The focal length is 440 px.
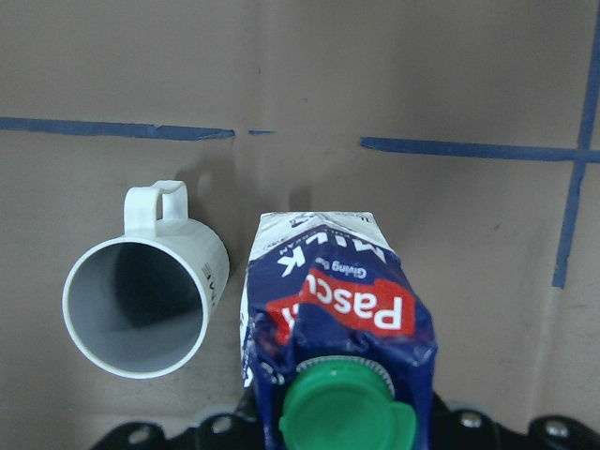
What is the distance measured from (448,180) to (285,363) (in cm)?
24.1

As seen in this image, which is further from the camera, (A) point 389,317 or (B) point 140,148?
(B) point 140,148

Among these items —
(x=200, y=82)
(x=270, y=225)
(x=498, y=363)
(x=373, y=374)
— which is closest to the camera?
(x=373, y=374)

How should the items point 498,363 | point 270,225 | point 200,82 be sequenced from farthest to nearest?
point 498,363 → point 200,82 → point 270,225

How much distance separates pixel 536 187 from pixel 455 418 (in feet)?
0.822

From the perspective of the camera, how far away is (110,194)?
1.061 ft

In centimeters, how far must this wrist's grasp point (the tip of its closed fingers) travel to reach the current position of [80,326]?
16.6

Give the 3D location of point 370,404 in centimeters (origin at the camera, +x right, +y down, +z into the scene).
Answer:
(1.8, 4.7, 11.5)

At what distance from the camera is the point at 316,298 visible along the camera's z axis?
0.132 metres

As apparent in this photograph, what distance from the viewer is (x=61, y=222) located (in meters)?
0.327

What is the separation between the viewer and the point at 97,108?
311 mm

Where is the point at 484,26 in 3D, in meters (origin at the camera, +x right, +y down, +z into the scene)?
(0.127, -0.138, 0.300)

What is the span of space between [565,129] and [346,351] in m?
0.283

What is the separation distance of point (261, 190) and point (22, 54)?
0.627 ft

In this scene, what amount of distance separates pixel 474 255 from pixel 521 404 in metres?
0.136

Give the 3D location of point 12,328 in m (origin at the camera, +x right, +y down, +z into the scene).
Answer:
(-0.229, 0.081, 0.344)

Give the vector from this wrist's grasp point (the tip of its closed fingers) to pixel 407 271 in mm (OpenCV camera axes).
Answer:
(69, -23, 173)

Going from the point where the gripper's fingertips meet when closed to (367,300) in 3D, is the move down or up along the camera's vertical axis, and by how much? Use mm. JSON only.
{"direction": "up", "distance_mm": 35}

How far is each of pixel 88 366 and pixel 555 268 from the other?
37.4 centimetres

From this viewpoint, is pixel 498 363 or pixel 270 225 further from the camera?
pixel 498 363

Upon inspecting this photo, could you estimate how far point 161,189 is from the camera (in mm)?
256

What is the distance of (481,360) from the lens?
348 millimetres

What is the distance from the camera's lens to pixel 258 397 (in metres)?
0.118

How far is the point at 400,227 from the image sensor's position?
32.7 centimetres

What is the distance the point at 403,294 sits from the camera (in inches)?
5.36

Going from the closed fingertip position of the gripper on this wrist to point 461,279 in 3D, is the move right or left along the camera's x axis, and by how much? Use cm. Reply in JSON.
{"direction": "right", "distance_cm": 11.1}

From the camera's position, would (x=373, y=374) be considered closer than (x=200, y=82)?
Yes
